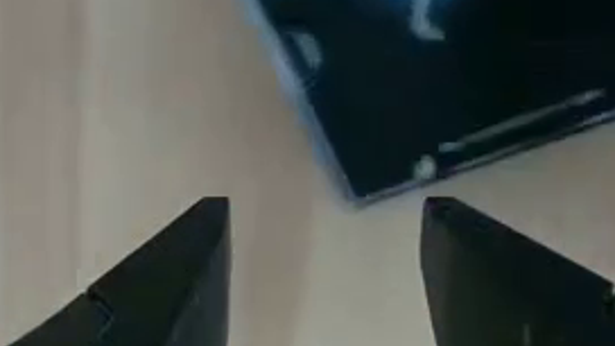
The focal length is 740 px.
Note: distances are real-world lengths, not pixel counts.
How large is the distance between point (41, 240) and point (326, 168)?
0.059m

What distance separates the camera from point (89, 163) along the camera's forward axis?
0.131 metres

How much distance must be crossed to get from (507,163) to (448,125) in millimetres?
10

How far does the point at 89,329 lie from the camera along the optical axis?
6.7cm

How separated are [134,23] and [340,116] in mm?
37

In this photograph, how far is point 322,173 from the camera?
0.398 feet

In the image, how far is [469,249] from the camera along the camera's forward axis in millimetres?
88

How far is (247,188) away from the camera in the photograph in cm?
12.6

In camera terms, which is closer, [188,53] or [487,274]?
[487,274]

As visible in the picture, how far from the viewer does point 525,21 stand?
104 mm

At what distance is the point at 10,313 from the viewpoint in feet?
0.489

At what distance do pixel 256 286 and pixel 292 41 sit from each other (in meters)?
0.045

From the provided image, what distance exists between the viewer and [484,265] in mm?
84

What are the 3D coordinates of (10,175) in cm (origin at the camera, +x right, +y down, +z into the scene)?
(-5.6, 0.0, 13.6)

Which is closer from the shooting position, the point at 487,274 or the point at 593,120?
the point at 487,274

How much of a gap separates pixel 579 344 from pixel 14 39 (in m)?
0.103

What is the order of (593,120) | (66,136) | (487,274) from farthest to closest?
1. (66,136)
2. (593,120)
3. (487,274)

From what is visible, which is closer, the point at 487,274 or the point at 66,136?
the point at 487,274

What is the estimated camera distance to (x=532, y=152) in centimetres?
11.1

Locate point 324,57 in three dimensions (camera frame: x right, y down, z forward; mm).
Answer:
(3, -18, 114)

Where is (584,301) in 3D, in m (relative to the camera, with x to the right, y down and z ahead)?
(0.027, 0.012, 0.073)

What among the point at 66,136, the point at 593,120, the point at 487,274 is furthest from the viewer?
the point at 66,136

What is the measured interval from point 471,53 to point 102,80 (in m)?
0.061
